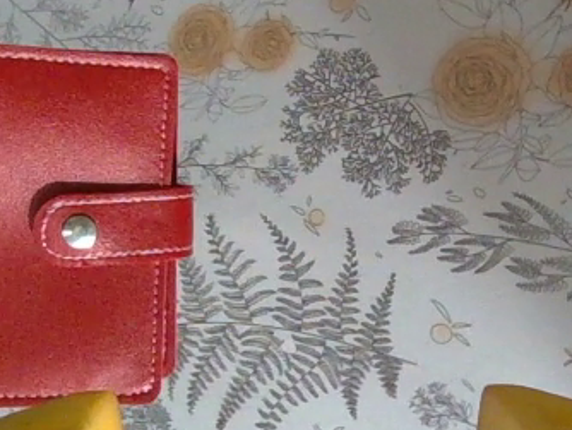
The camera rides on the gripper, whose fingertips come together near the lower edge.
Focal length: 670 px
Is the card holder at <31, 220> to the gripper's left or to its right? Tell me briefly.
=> Looks like left.
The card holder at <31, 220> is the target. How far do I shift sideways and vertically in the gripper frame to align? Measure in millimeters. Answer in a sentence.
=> Move 75 millimetres left and 22 millimetres down.
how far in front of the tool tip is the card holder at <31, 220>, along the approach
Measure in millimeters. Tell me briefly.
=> 96 millimetres forward.
